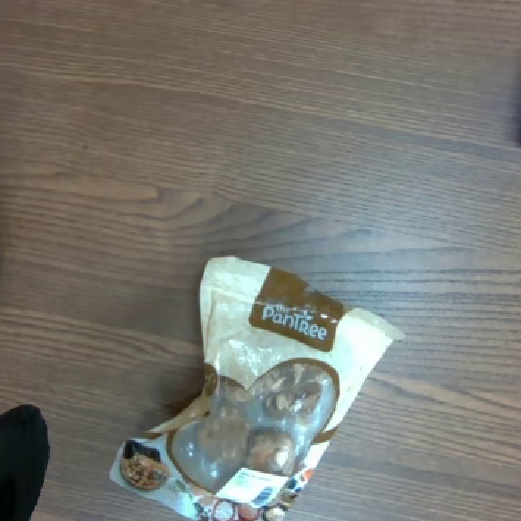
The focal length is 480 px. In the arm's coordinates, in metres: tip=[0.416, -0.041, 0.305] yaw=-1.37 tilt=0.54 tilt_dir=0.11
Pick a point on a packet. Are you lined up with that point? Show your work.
Packet: at (223, 463)
Going straight down, the gripper lands at: (273, 339)
Offset right in the picture ~ -0.035 m
Offset up in the picture ~ -0.086 m
Picture right, in the arm's axes = (cos(yaw), sin(yaw)) = (cos(-1.37), sin(-1.37)) = (0.199, -0.980)
Picture up, in the arm's axes = (-sin(yaw), cos(yaw)) = (0.980, 0.199)
Move = offset right * picture right + offset up * picture up = -0.035 * (0.199, -0.980) + (-0.086) * (0.980, 0.199) = (-0.091, 0.017) m
New position = tip + move = (0.416, -0.041) + (-0.091, 0.017) = (0.325, -0.024) m
Distance to move = sqrt((-0.091)**2 + 0.017**2) = 0.093 m
Lined up (within 0.02 m)? 0.093 >= 0.02, so no
